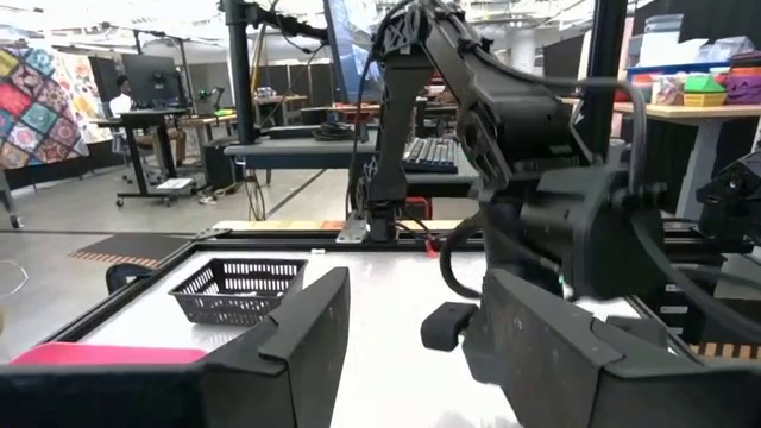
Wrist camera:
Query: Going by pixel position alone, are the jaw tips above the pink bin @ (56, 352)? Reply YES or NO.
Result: YES
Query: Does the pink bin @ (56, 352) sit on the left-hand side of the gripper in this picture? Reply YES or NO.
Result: YES
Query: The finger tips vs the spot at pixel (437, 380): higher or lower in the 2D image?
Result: higher
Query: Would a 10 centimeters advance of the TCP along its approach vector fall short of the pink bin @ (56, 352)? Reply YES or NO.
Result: YES
